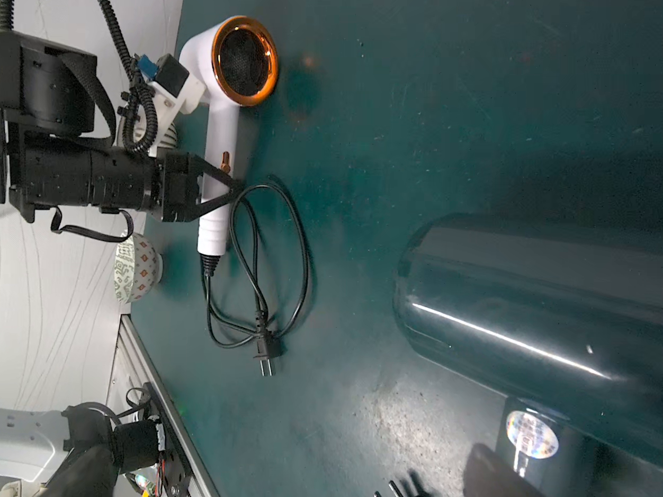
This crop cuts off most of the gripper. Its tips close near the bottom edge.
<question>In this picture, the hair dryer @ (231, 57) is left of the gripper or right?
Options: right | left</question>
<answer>left</answer>
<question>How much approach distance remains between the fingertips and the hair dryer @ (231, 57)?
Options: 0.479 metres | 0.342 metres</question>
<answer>0.342 metres</answer>
